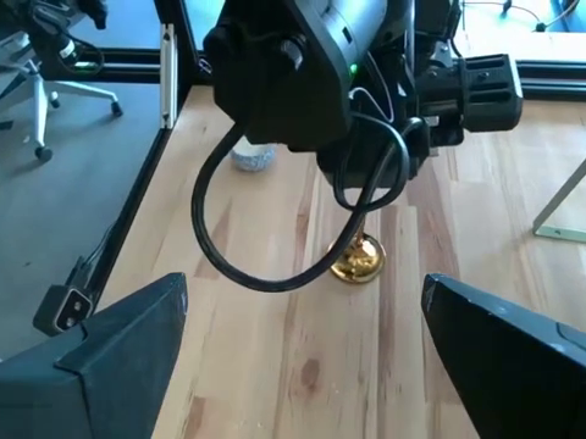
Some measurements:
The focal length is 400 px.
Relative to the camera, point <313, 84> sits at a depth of 16.1cm.
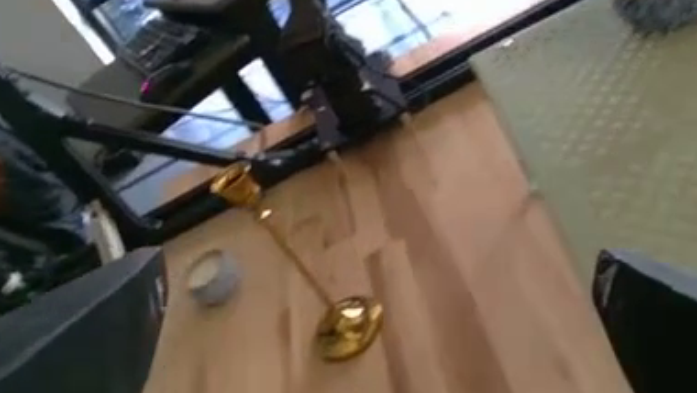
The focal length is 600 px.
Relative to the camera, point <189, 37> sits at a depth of 126.0cm.
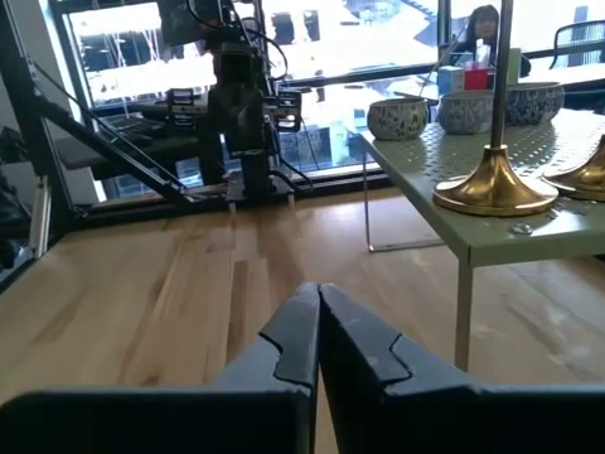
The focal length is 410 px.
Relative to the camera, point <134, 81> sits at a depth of 344.7cm.
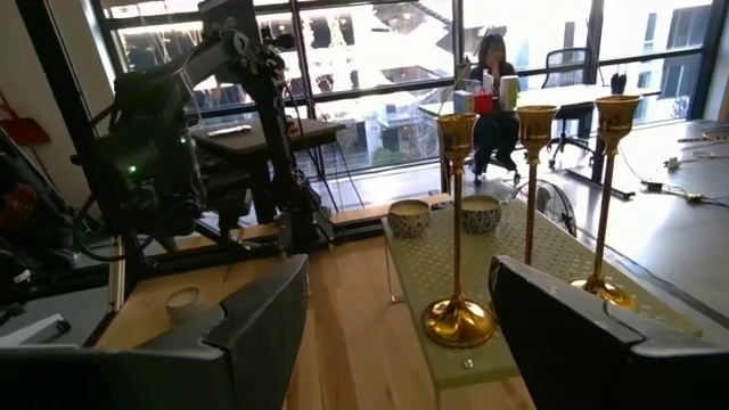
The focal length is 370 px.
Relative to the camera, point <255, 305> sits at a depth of 7.2cm.
